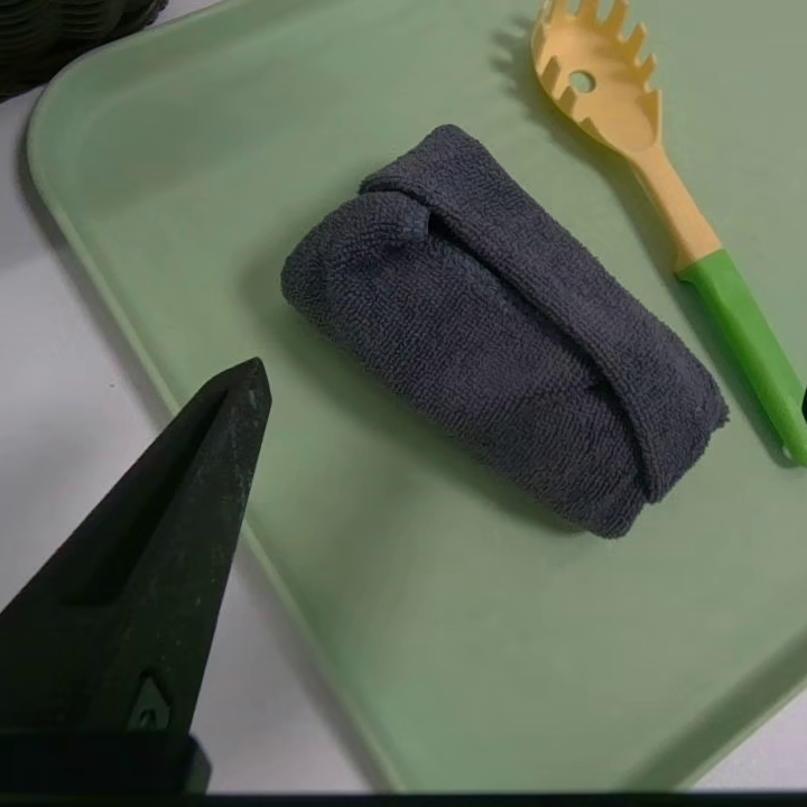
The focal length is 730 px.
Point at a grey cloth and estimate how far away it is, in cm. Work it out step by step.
Position in the image: (437, 276)
Edge pixels: (357, 196), (663, 496)
Apparent span = sqrt((663 - 357)^2 + (496 - 196)^2) = 429 px
Real span ≈ 10.6 cm
Distance from the camera = focal length * real span / apparent span = 730 * 10.6 / 429 = 18.0 cm
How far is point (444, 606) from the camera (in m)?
0.206
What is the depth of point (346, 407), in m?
0.213
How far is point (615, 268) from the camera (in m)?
0.239
